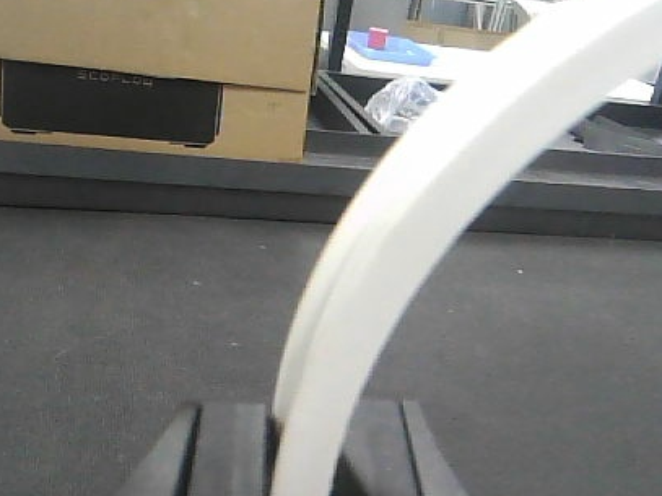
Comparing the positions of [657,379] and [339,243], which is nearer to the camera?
[339,243]

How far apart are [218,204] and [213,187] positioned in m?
0.02

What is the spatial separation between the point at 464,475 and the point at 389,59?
5.699 ft

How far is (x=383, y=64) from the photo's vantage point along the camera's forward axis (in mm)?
2152

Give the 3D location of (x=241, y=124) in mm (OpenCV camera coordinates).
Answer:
(-105, -145, 932)

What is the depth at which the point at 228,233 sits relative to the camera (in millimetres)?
917

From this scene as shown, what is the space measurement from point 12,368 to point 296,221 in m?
0.43

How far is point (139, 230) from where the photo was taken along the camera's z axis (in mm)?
885

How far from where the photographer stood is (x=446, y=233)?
86 mm

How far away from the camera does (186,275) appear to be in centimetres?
81.0

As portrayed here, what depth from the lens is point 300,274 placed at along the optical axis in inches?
33.73

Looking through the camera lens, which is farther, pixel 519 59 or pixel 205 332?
pixel 205 332

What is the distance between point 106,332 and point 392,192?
643 millimetres

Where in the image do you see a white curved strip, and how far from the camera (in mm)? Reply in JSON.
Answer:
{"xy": [466, 148], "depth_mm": 84}

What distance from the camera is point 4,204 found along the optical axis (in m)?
0.88

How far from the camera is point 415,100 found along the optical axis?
1738 millimetres

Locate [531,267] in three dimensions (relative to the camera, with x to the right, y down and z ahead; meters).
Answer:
(0.239, 0.023, 0.984)

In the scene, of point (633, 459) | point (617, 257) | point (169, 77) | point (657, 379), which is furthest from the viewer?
point (617, 257)
